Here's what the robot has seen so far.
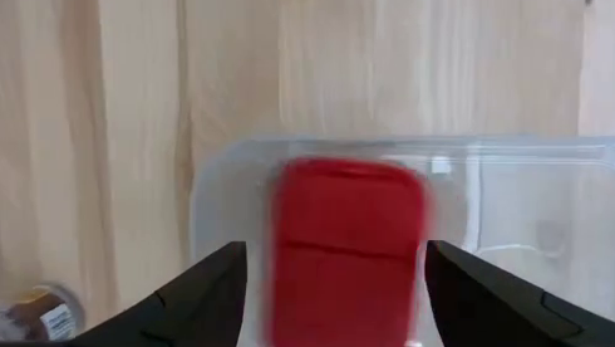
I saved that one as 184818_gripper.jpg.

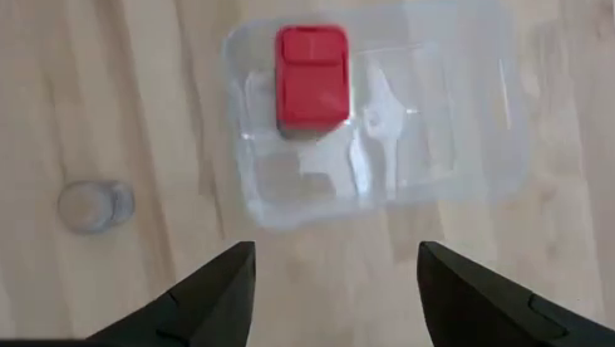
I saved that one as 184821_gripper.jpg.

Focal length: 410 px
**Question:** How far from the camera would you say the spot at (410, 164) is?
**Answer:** 359 mm

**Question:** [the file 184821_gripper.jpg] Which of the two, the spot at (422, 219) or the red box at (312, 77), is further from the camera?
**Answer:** The spot at (422, 219)

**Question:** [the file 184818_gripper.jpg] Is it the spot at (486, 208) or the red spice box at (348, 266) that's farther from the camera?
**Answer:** The spot at (486, 208)

